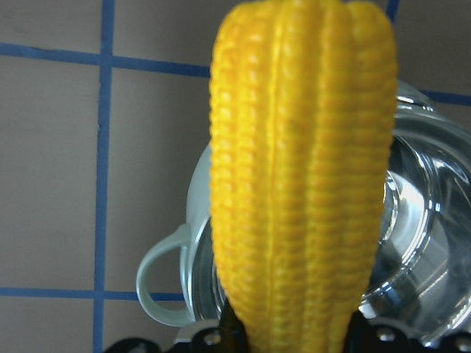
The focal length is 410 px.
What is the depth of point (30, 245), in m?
0.391
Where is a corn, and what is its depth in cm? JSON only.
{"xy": [304, 68], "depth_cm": 8.9}
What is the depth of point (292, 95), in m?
0.091
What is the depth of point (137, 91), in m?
0.357
